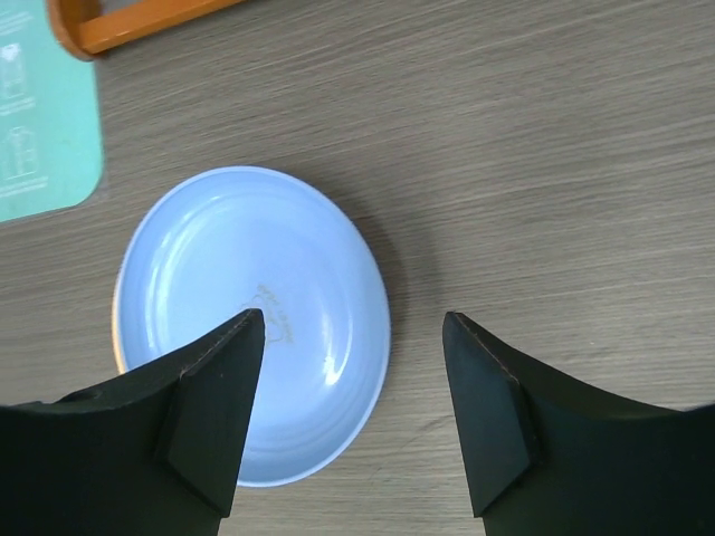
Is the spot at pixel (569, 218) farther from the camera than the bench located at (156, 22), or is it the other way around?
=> the bench located at (156, 22)
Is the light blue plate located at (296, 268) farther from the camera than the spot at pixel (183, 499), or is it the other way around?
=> the light blue plate located at (296, 268)
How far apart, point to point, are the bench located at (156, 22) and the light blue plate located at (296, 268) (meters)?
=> That's roughly 0.199 meters.
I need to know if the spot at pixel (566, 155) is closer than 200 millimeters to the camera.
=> No.
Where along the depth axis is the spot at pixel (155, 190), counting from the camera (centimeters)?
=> The spot at pixel (155, 190) sits about 32.8 centimeters away.
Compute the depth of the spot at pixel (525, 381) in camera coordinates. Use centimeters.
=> Around 8.6 centimeters.
